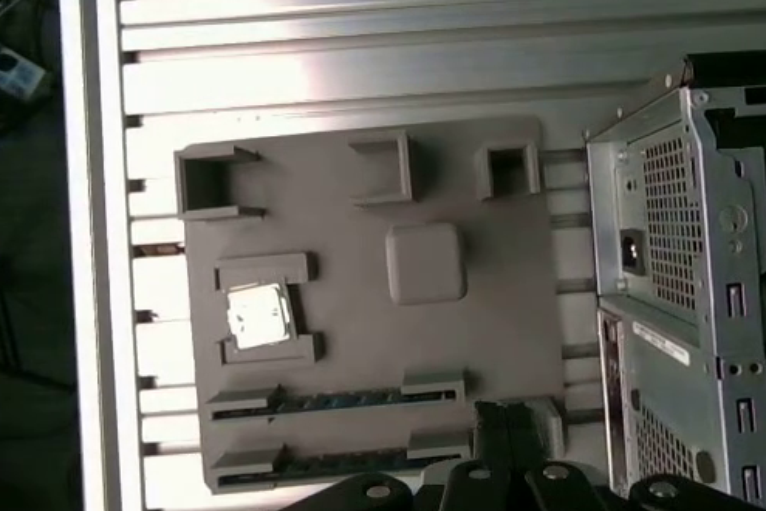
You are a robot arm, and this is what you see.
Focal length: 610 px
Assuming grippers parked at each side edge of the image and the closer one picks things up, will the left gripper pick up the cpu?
yes
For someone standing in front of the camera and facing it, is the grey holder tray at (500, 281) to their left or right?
left
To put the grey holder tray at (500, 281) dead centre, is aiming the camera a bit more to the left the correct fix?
no
